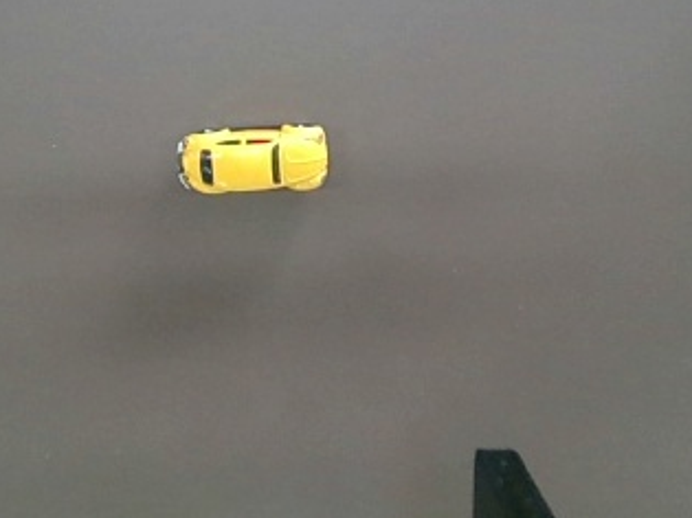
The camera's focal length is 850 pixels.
the yellow beetle car end-to-end length - 4.2 in.
the yellow beetle car grasp width - 1.7 in.
